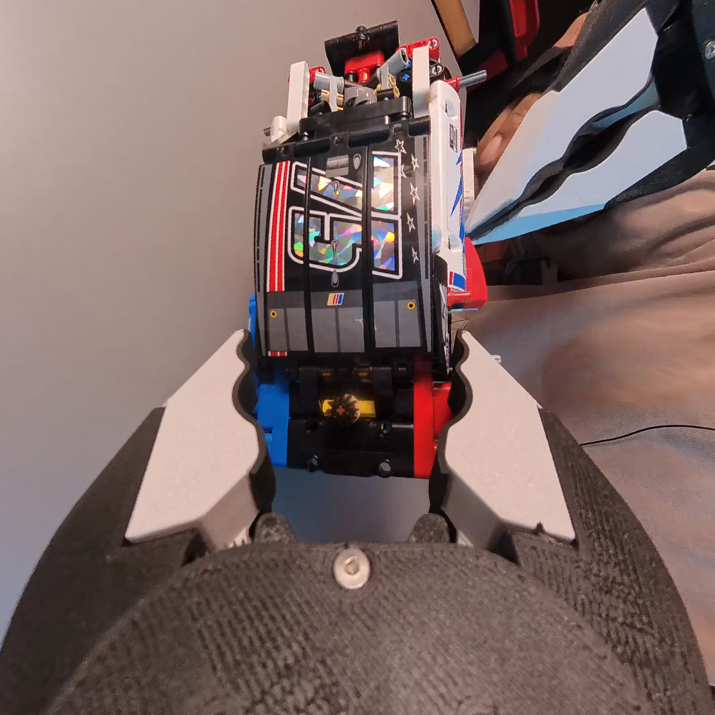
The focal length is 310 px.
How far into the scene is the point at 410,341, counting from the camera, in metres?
0.117 metres.
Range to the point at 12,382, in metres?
0.109 metres.
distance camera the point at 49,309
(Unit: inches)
4.7 inches.
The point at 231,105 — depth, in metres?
0.189 metres.
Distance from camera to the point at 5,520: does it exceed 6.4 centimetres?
Yep.
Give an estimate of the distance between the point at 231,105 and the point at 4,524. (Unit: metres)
0.233 metres.
